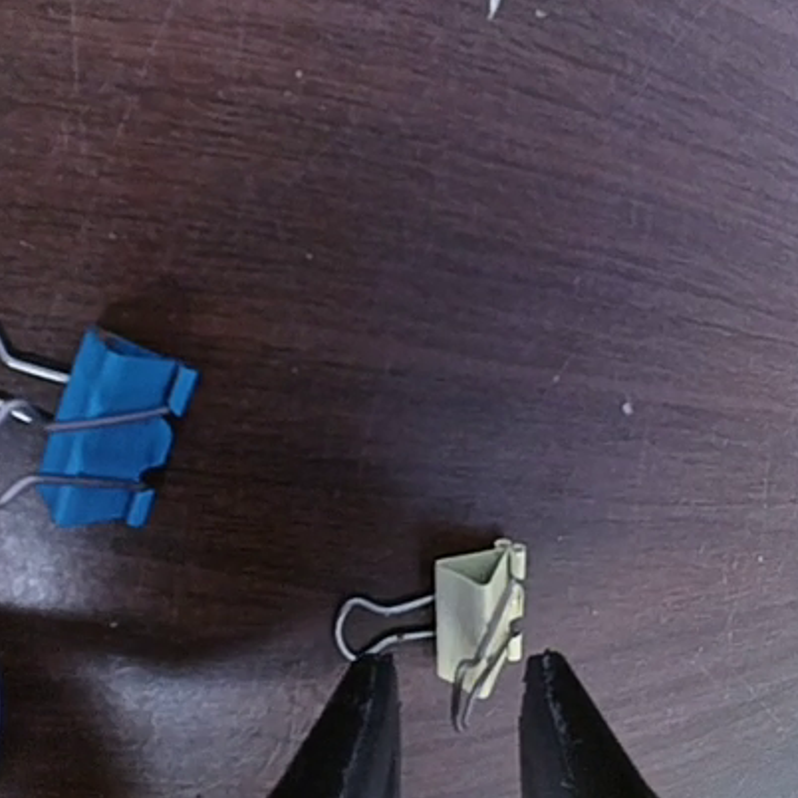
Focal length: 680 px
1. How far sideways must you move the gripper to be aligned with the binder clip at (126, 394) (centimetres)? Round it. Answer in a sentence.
The side offset from the fingertips to the binder clip at (126, 394) works out to 4 cm to the left.
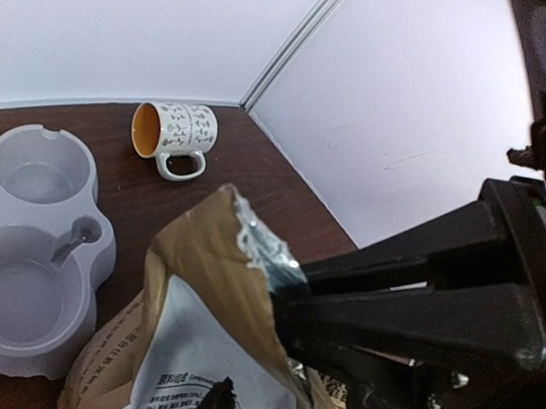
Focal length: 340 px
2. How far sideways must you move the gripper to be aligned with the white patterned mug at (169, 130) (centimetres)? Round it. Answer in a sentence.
The side offset from the fingertips to the white patterned mug at (169, 130) works out to 18 cm to the left.
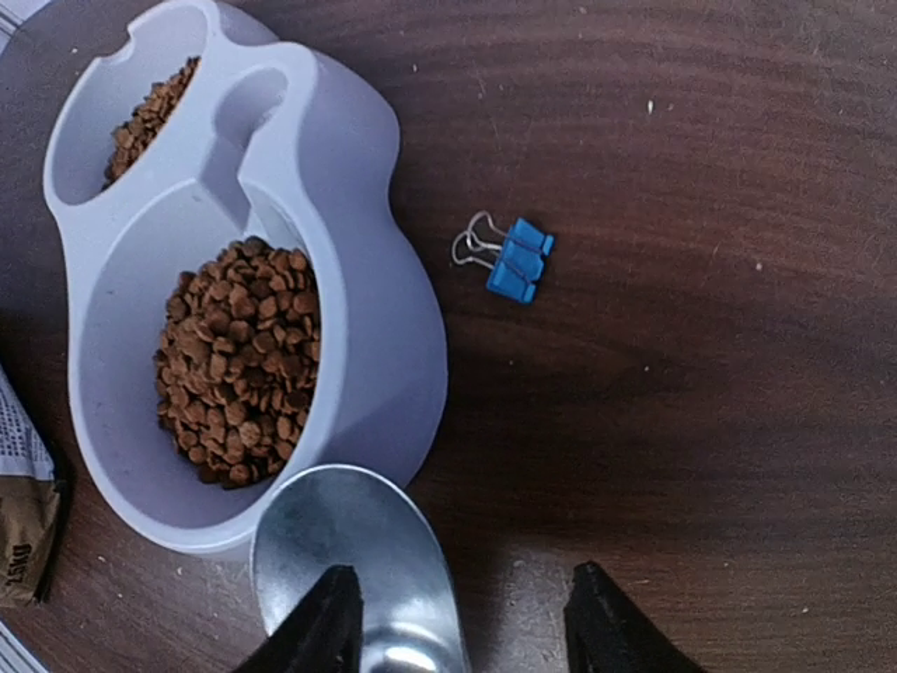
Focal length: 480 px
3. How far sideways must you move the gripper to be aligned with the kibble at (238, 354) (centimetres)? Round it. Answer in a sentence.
The side offset from the fingertips to the kibble at (238, 354) works out to 8 cm to the left.
